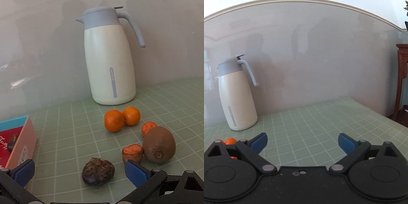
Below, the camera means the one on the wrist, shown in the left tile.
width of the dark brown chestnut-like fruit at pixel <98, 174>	1.6 in.
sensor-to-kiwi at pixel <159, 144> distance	6.8 in.
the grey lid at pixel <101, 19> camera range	11.7 in.
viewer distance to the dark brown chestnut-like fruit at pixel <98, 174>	7.1 in.
